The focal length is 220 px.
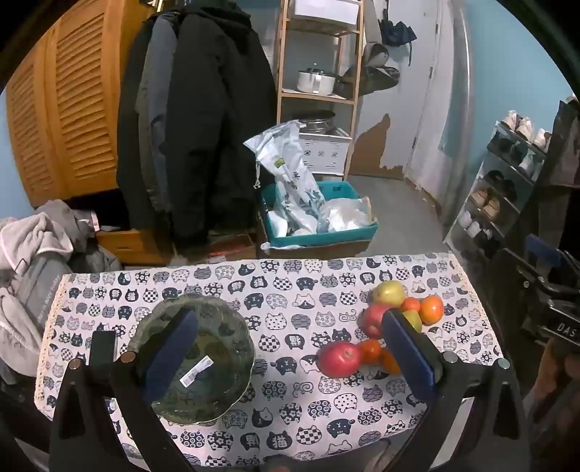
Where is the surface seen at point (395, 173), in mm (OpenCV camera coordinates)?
(987, -658, 1805)

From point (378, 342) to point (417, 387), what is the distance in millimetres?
384

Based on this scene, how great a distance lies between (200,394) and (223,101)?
2.180 ft

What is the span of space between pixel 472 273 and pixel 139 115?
1655mm

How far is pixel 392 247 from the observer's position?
115.1 cm

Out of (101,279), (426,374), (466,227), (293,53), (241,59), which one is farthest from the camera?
(466,227)

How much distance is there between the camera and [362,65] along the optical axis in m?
0.63

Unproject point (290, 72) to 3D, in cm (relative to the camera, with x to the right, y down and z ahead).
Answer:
(0.8, -79.7, 80.0)

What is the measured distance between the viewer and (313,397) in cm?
30.7

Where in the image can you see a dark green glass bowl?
[203,360]

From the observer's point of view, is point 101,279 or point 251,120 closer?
point 101,279

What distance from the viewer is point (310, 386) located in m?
0.32

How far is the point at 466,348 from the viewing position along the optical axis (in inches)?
14.19

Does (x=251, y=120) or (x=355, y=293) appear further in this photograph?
(x=251, y=120)

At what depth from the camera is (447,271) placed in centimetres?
52.4

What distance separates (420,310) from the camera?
424 millimetres

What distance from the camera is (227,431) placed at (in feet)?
0.82

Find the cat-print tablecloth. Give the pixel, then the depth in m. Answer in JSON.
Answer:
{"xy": [290, 319], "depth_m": 0.411}

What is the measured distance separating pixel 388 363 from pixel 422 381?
0.34 meters
